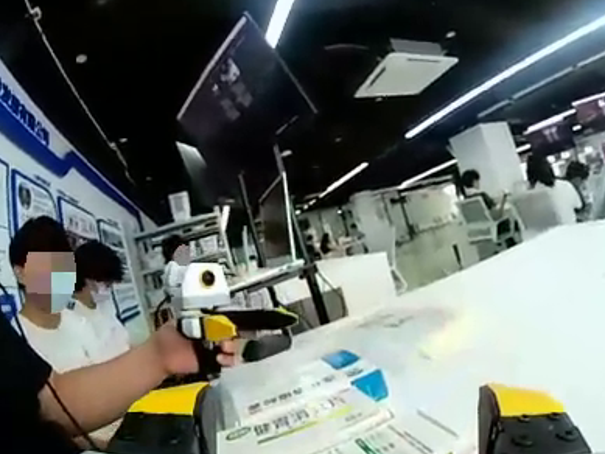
What's farther from the viewpoint: the surface at (78,185) or the surface at (230,221)?
the surface at (230,221)
Find which of the surface at (433,67) and the surface at (185,218) lies farther from the camera.
the surface at (185,218)
Check which of the surface at (128,216) and the surface at (321,178) is farther from the camera.
the surface at (321,178)
distance the surface at (230,221) and the surface at (128,216)
about 1.57 m
